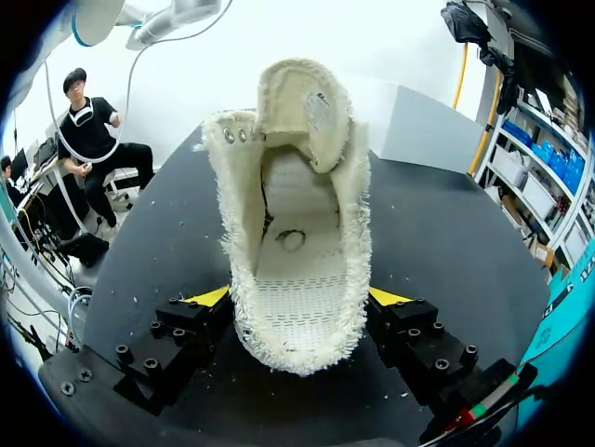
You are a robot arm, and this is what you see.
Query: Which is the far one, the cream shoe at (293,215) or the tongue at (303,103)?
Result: The cream shoe.
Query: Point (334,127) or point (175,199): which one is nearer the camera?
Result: Point (334,127).
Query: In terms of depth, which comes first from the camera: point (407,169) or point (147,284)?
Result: Point (147,284).
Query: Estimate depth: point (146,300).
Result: 0.106 metres.
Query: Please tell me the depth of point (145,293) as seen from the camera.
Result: 0.110 metres.
